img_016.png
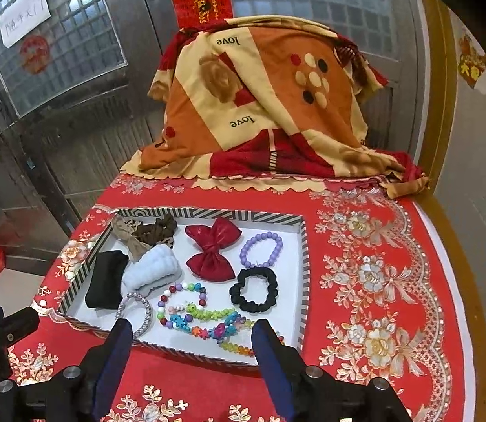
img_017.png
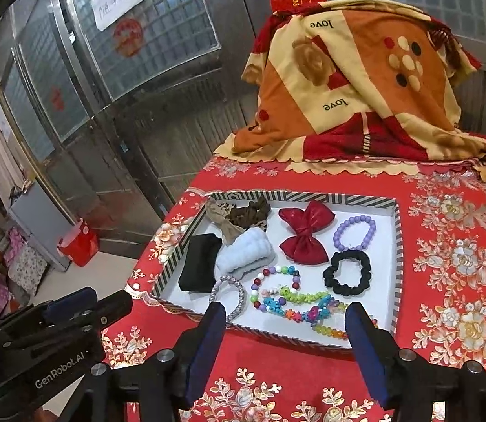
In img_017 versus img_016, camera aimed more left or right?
left
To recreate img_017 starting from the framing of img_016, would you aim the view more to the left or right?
left
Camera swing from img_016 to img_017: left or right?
left
